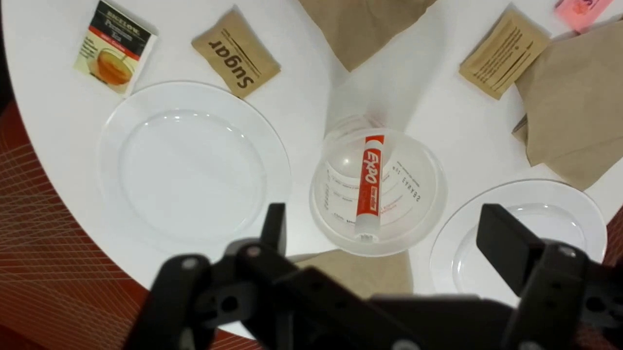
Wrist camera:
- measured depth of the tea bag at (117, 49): 298 mm
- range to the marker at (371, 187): 272 mm
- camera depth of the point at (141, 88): 316 mm
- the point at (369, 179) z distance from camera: 277 mm
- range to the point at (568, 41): 301 mm
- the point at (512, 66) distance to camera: 307 mm
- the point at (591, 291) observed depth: 111 mm
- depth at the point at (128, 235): 374 mm
